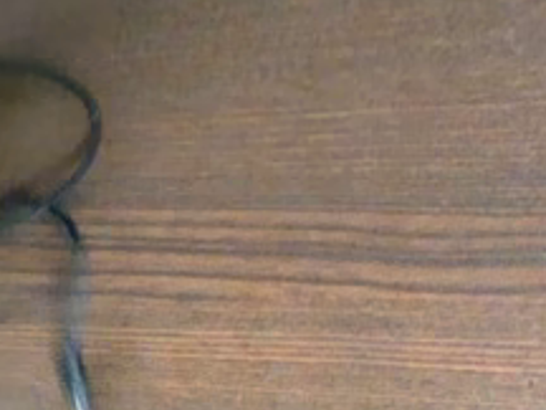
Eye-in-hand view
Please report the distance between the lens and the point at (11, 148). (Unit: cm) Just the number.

35.7

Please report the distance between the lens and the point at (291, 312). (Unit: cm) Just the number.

32.3

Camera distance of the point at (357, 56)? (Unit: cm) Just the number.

33.4

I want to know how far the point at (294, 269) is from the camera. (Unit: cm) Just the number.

32.5

